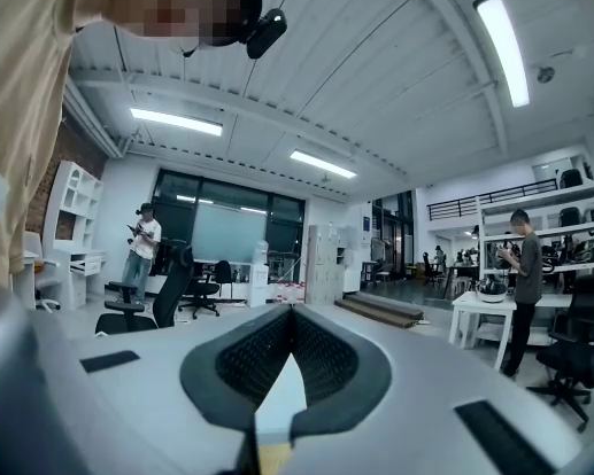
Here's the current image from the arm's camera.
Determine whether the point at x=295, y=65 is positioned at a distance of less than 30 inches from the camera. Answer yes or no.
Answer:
No
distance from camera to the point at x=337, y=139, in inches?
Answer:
About 103.3 inches
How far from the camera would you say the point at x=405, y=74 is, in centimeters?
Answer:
About 127.6 centimeters
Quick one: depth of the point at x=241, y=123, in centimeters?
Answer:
About 247.0 centimeters
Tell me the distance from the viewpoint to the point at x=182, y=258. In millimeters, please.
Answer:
About 1317 millimeters
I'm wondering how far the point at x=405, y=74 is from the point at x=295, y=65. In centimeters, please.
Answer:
About 127.8 centimeters
